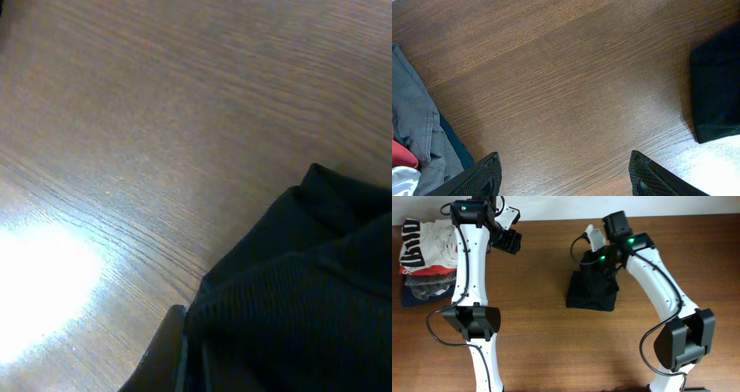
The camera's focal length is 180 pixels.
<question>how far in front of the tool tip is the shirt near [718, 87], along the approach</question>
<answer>Roughly 7 inches</answer>
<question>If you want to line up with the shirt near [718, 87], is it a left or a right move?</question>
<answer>Right</answer>
